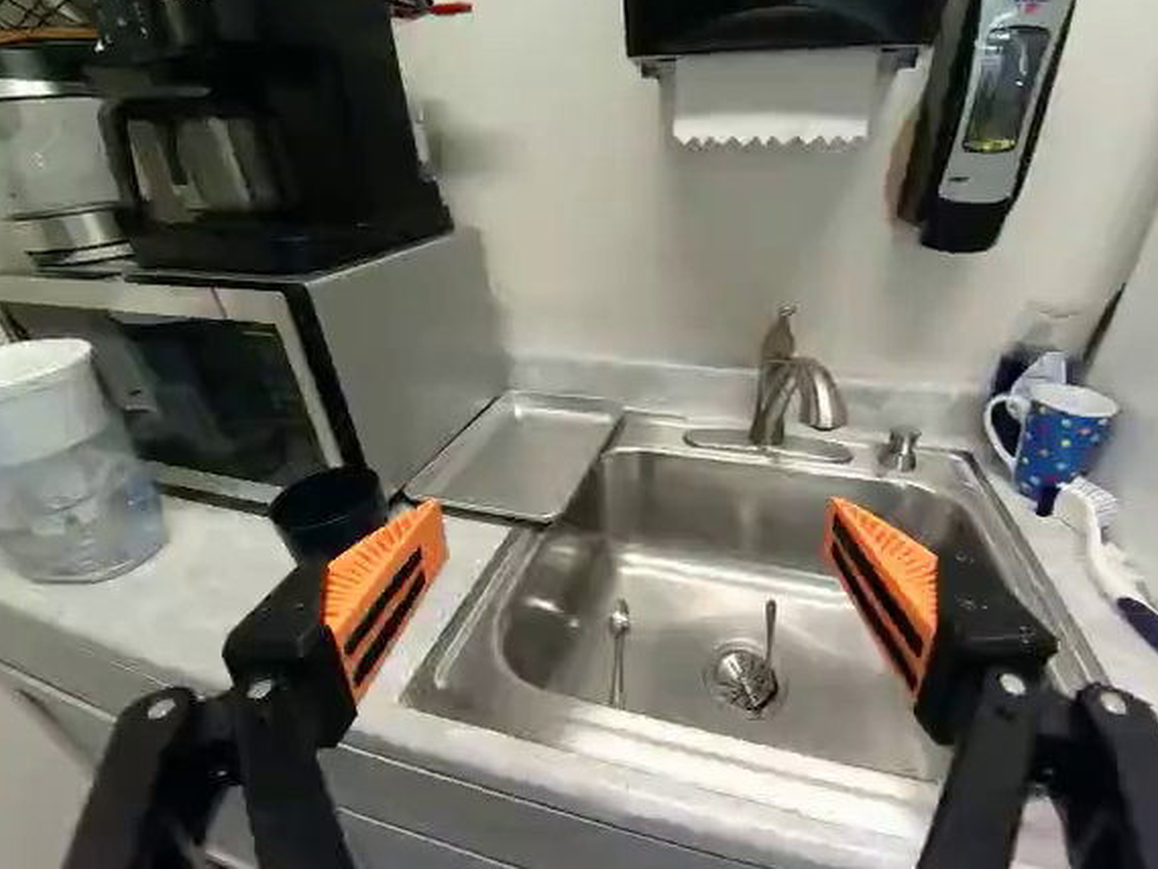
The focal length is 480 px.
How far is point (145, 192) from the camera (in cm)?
54.6
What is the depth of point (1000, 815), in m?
0.080
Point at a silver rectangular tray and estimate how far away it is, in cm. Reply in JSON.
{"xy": [515, 467], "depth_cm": 74.0}
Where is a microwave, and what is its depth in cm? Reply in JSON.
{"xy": [249, 381], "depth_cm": 52.9}
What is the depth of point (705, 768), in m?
0.383
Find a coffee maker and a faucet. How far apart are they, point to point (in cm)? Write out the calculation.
Coffee maker: pixel (257, 127), depth ≈ 55.8 cm
Faucet: pixel (800, 375), depth ≈ 56.4 cm
Difference in the image plane ≈ 70.0 cm
Depth difference = 56.4 − 55.8 = 0.6 cm
Straight-line distance = √(difference in the image plane² + depth difference²) = √(70.0² + 0.6²) = 70.0 cm
